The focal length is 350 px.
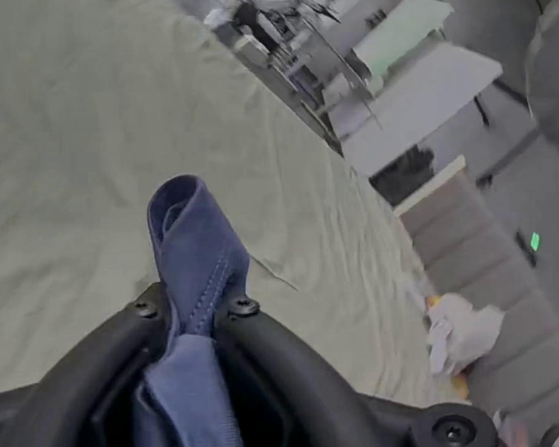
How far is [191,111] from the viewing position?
56.2cm

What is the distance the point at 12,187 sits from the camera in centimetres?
22.9

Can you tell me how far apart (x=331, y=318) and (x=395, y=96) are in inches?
142.50

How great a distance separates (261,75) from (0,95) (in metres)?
3.427

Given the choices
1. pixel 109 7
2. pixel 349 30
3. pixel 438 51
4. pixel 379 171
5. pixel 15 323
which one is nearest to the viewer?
pixel 15 323

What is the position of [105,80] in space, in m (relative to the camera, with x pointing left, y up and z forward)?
(0.232, 0.187, 0.404)

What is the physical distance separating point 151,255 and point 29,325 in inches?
5.70

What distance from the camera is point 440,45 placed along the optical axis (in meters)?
3.505

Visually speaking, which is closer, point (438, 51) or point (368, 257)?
point (368, 257)

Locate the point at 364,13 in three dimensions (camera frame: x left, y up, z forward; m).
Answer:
(-1.624, 3.432, 5.241)

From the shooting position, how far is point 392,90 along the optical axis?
375.5 centimetres

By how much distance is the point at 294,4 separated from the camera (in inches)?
141.90

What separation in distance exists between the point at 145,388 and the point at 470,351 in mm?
1085

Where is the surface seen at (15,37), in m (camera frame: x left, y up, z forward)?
(0.308, 0.209, 0.291)

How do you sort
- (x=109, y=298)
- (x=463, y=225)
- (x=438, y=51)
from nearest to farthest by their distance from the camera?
(x=109, y=298) < (x=463, y=225) < (x=438, y=51)

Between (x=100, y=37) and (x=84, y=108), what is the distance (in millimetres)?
197

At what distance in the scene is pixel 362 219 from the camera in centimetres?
103.3

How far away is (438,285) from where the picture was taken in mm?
1240

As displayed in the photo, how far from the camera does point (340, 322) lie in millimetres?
580

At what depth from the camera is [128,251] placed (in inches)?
12.06

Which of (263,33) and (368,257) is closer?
(368,257)

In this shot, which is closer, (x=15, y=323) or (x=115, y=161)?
(x=15, y=323)

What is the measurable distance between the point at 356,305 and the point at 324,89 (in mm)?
5128
